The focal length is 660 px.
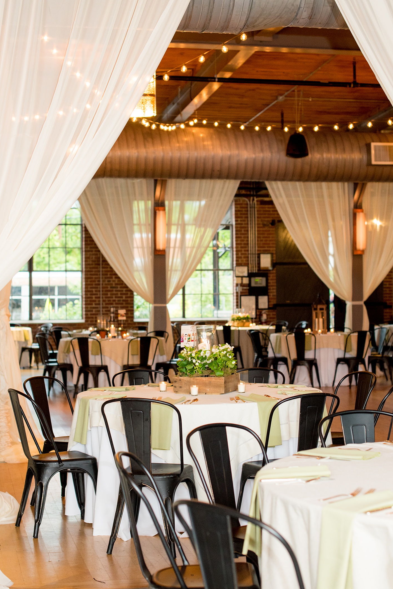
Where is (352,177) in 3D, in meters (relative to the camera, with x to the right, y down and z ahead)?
(2.41, -1.80, 10.14)

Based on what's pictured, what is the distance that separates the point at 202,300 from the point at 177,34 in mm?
9489

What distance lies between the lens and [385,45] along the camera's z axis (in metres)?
3.69

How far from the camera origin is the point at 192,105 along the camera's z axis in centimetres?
1002

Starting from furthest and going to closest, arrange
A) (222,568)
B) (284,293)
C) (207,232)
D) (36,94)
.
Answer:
(284,293), (207,232), (36,94), (222,568)

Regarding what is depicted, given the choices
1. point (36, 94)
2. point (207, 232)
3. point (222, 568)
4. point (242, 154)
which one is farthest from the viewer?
point (207, 232)

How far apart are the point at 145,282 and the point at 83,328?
4.44 m

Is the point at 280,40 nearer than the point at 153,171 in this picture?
Yes

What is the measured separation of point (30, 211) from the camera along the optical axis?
345cm

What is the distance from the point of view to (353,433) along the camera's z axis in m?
3.84

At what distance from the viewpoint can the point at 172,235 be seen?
11.6 m

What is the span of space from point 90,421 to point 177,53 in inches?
226

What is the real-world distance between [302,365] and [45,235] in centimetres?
761

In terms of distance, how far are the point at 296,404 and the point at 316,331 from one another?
22.3 feet

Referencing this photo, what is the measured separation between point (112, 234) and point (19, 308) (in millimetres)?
5223

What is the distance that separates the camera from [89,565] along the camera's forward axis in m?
3.81

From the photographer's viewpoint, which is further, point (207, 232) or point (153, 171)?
point (207, 232)

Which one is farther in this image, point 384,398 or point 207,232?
point 207,232

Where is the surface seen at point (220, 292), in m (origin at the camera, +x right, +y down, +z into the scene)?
(0.59, -0.04, 16.25)

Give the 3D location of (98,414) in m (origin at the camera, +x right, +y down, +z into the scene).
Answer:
(-0.65, 0.80, 4.40)

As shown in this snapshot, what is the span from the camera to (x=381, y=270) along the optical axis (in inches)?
471

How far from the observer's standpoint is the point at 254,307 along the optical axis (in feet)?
51.2

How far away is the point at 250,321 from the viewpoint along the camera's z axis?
1301cm
